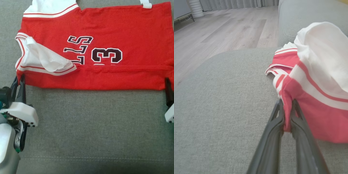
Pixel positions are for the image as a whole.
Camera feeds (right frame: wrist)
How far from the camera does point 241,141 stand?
149 millimetres

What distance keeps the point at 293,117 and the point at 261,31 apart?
1.749 meters

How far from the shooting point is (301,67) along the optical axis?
102 mm

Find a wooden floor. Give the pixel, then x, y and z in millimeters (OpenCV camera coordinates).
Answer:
[180, 48], at (-923, -448, 1573)

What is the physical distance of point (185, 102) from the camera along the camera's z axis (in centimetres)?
23.7

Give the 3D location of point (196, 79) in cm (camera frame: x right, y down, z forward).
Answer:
(-14.0, -1.7, 29.5)

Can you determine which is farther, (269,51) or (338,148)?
(269,51)

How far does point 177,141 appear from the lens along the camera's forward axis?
17.5cm

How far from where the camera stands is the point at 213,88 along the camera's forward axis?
0.245 m

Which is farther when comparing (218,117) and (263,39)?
(263,39)

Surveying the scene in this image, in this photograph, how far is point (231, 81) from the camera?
0.812 ft

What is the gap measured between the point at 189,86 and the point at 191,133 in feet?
0.436

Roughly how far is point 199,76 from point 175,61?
47.52 inches

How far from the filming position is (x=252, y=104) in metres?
0.187

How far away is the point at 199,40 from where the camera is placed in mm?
1661

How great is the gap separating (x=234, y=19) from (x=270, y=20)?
706 mm

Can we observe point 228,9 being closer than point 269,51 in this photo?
No

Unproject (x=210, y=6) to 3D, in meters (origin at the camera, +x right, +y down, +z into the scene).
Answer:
(-1.291, -2.098, 3.429)
